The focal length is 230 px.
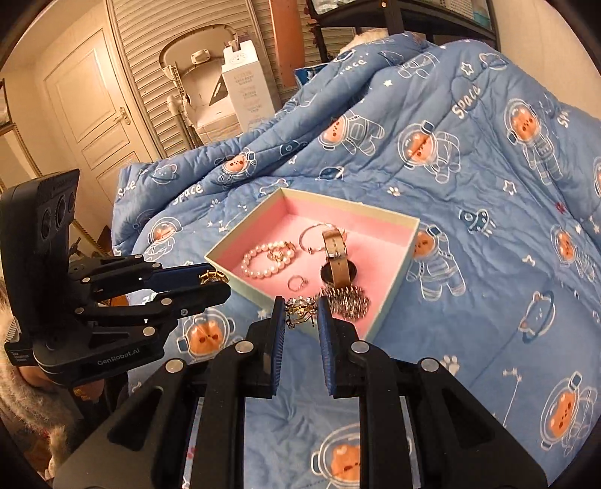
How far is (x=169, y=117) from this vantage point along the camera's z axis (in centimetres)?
116.0

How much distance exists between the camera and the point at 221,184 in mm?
428

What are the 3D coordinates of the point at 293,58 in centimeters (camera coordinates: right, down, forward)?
(-2.4, -74.9, 72.0)

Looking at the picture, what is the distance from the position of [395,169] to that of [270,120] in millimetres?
295

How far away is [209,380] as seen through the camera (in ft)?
0.198

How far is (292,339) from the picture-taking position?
21.2 centimetres

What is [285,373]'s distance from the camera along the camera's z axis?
0.188m

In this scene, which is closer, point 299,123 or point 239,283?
point 239,283

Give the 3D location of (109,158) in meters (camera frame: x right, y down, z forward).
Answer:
(-1.830, -0.805, 1.551)

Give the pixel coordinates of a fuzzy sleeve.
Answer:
(22, 394)

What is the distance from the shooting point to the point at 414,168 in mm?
315

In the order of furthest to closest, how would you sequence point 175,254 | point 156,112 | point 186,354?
point 156,112
point 175,254
point 186,354

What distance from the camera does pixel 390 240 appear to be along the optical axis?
269 millimetres

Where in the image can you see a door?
(94, 112)

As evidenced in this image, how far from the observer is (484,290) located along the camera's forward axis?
0.615ft

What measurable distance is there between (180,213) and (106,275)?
0.291 meters

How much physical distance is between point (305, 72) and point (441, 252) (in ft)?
1.820

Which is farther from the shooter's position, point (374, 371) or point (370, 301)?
point (370, 301)

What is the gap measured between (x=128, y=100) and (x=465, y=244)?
2.404 metres
